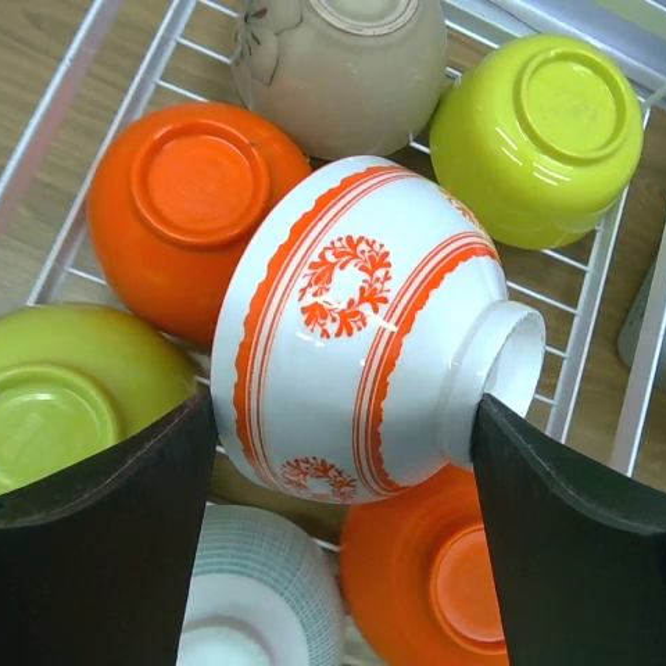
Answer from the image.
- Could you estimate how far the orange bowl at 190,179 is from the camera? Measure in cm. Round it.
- 21cm
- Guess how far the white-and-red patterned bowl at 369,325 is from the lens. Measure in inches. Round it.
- 5in
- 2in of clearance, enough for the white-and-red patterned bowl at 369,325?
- Nope
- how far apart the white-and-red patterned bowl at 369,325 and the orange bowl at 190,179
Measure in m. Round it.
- 0.12m
